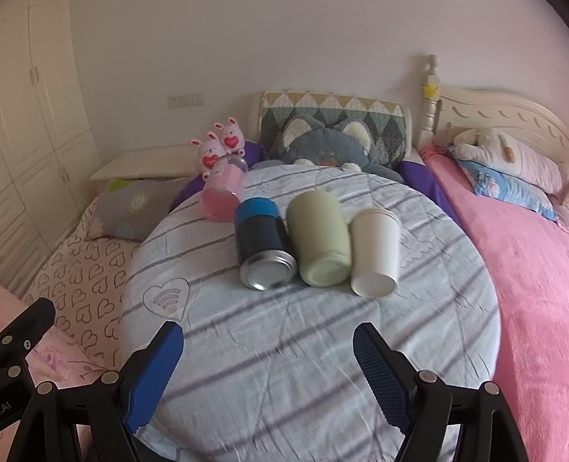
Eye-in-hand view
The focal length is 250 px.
Input: How much extra distance from the camera does the point at (144, 121) have compared with the point at (427, 363)? Round it. Don't use digits.
Output: one hundred twenty-two centimetres
Input: Which one is deeper in the image, the point at (275, 442) or the pink cup at pixel (223, 192)?
Output: the pink cup at pixel (223, 192)
Input: Depth of the striped tablecloth at pixel (292, 347) from the viewer? Round it. Don't use digits.
Output: twenty-four centimetres
Input: How far from the camera would you say the point at (304, 237) is? Round it. Don't use digits.
Output: twenty-nine centimetres
Input: Compare the depth of the point at (196, 182) and the point at (231, 162). Which is farther?
Output: the point at (196, 182)
Input: what is distance between the striped tablecloth at pixel (292, 347) and the point at (148, 60)
Round it. Don't use digits.
Output: one hundred seventy-two centimetres
Input: How far away from the viewer does the point at (148, 60) sit? Round it. Don't use digits.
Output: one hundred fifteen centimetres
